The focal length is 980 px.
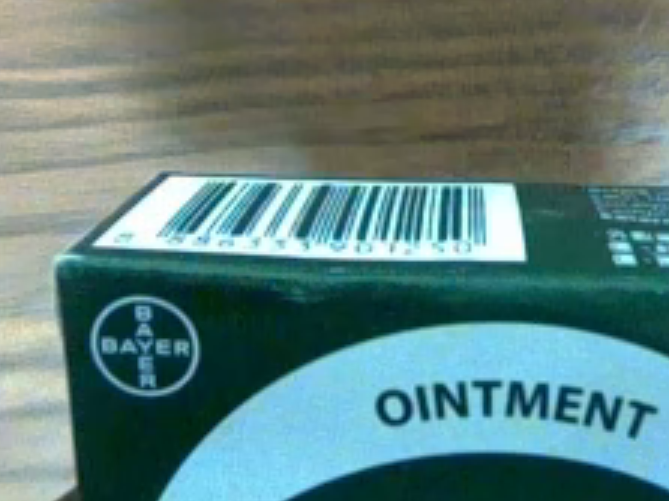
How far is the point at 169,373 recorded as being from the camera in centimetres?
6.7

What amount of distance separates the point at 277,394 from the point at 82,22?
9.1 cm

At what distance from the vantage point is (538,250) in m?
0.07

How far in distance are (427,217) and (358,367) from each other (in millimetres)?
14

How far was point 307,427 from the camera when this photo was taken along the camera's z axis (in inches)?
2.64

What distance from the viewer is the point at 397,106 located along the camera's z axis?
138 mm

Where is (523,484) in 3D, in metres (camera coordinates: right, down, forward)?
(0.013, 0.016, 0.066)

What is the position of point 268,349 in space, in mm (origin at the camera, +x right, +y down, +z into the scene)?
(-4, 6, 66)

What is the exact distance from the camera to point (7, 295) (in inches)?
6.22

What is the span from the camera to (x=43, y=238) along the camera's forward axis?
15.4 cm

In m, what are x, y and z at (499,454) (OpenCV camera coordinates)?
(0.011, 0.014, 0.066)

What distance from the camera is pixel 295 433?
0.07 m

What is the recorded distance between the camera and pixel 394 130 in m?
0.14

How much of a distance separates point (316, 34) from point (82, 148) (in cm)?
3.9

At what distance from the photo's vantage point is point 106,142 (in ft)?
0.48

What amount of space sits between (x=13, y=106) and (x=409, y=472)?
10.1cm

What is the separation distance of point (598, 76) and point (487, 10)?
0.060 feet

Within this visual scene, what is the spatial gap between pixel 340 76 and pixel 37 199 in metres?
0.05
